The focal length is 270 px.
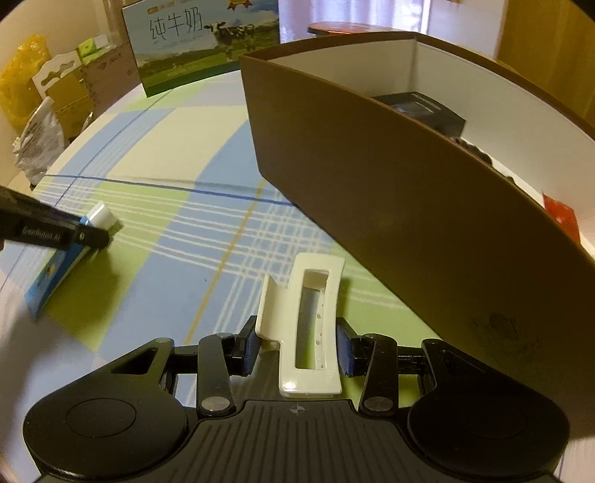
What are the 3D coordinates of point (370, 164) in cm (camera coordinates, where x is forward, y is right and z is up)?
(12.9, 3.7, 4.6)

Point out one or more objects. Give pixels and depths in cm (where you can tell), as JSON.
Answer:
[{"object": "black carton", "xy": [420, 108], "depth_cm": 24.0}, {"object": "milk carton box", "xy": [205, 41], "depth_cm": 36.9}, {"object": "checked tablecloth", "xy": [231, 123], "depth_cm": 32.1}, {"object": "red sachet", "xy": [562, 216]}, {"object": "cream hair clip", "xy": [309, 323], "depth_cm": 14.6}, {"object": "brown cardboard box", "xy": [391, 193], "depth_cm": 13.0}]

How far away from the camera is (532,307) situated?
0.086 metres

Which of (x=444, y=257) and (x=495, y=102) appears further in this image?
(x=495, y=102)

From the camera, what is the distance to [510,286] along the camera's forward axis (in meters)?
0.093

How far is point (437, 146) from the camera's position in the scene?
90 mm

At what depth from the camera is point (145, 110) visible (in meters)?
0.381

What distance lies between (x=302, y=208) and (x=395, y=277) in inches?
3.79

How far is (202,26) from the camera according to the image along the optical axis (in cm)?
34.1

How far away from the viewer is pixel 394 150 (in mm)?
111

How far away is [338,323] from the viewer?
129mm

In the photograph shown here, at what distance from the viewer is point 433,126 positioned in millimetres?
220

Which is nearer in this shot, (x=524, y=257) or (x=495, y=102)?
(x=524, y=257)

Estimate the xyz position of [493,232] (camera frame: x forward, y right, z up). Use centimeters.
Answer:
(8.9, 7.7, 1.0)

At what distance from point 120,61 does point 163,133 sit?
3.506 feet

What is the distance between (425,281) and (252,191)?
0.551 feet

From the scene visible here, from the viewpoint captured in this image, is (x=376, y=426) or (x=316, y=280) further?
(x=316, y=280)

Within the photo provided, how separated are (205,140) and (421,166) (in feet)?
0.903
